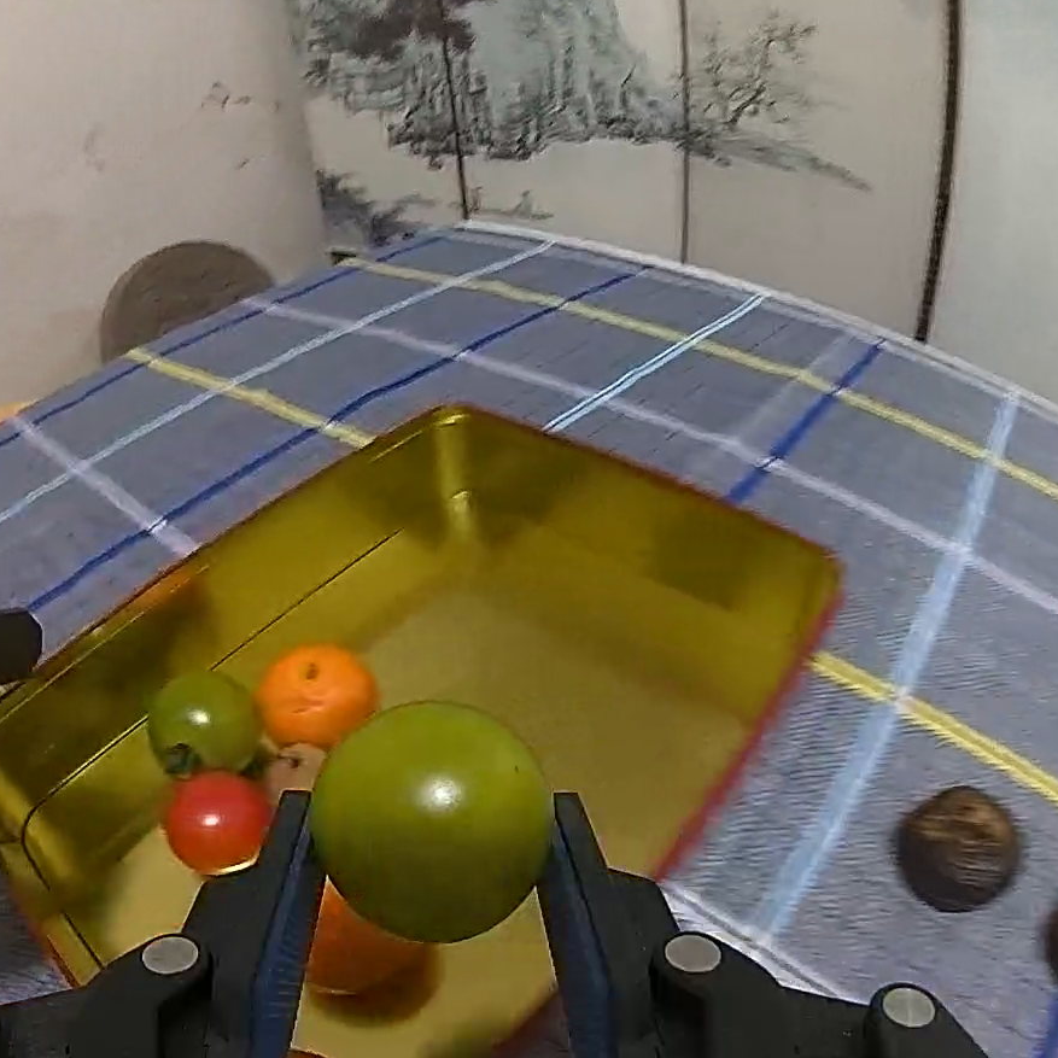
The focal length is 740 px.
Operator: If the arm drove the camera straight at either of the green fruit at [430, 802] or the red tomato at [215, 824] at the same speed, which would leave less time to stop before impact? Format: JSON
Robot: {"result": "the green fruit"}
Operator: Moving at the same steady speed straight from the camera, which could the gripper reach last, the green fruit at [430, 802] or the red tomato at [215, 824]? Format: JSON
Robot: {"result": "the red tomato"}
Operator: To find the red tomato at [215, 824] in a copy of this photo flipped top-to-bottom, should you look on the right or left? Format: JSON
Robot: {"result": "left"}
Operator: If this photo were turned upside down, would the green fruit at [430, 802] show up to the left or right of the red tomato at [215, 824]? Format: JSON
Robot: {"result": "left"}
